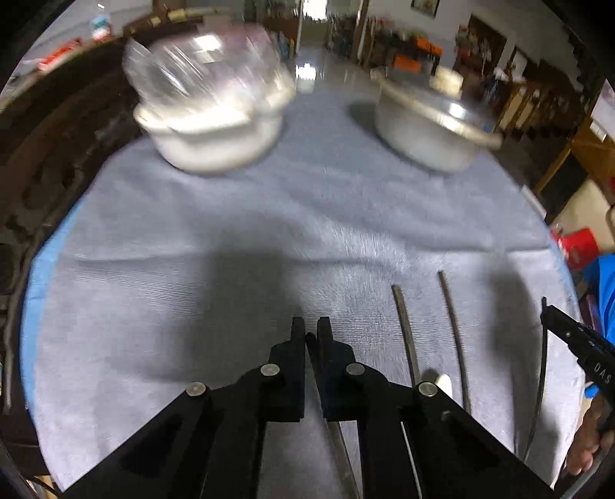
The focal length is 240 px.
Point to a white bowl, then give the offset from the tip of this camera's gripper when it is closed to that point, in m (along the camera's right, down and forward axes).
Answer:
(215, 141), offset (-0.092, -0.158, 0.072)

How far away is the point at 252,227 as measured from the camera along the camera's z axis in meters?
0.193

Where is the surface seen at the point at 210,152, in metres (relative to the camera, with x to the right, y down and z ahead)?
(-0.103, -0.118, 0.216)

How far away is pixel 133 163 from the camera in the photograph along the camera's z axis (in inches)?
8.75

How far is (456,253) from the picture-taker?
0.207 m

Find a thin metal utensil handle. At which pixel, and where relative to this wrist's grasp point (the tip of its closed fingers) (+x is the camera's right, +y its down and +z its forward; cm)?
[338,452], offset (1.9, 7.7, -2.6)

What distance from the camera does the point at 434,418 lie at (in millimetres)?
49

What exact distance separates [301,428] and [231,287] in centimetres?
10.9

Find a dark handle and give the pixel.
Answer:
(542,384)

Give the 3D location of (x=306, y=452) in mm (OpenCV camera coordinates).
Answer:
(-1, 120, 114)

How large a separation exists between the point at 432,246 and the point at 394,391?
177mm

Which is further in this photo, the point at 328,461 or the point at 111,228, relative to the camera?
the point at 111,228

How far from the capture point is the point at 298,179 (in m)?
0.229

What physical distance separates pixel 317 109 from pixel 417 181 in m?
0.202

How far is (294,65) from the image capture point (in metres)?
2.303

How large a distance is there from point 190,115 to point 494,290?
346mm

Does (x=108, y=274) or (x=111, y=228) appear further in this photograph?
(x=111, y=228)

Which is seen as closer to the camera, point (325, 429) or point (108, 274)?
point (325, 429)

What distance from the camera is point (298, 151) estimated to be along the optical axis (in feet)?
0.832

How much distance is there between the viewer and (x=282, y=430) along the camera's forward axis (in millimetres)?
120
